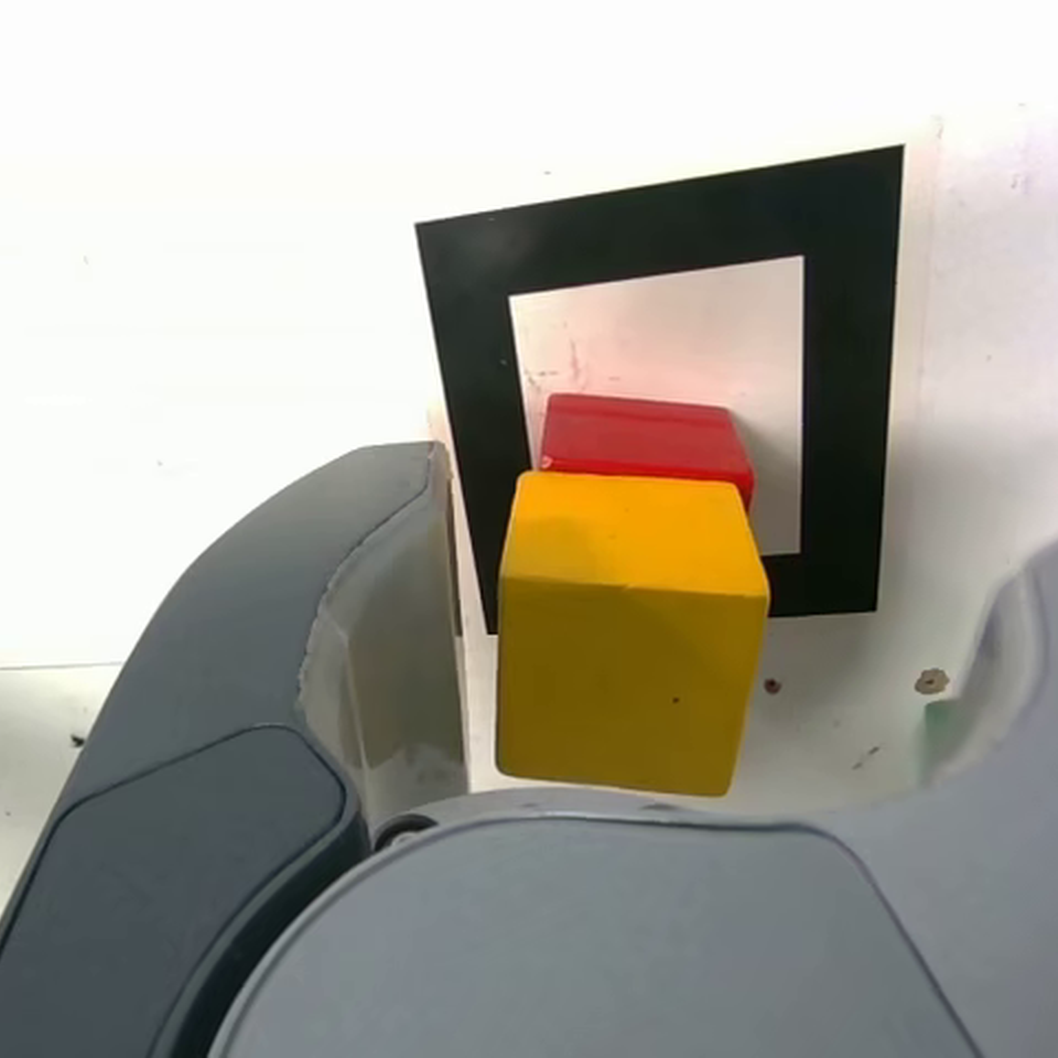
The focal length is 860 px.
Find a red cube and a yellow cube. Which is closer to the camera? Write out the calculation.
Red cube: at (594, 435), depth ≈ 17.5 cm
Yellow cube: at (633, 585), depth ≈ 13.0 cm
Comparison: 13.0 < 17.5
Answer: yellow cube
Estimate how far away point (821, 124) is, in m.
0.165
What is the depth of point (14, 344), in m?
0.214
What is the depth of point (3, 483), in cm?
23.3
